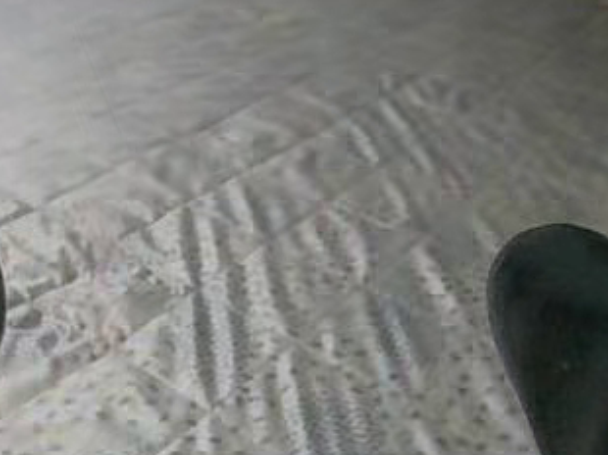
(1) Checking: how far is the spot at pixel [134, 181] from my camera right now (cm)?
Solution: 74.0 centimetres.
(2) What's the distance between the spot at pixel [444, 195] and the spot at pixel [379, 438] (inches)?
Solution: 12.8 inches.
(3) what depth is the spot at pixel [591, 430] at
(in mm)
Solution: 84 millimetres.
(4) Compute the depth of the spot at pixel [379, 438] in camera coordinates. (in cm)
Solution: 51.4 centimetres.
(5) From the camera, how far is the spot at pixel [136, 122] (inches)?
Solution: 33.0 inches.
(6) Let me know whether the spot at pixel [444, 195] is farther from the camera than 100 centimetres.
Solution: No.
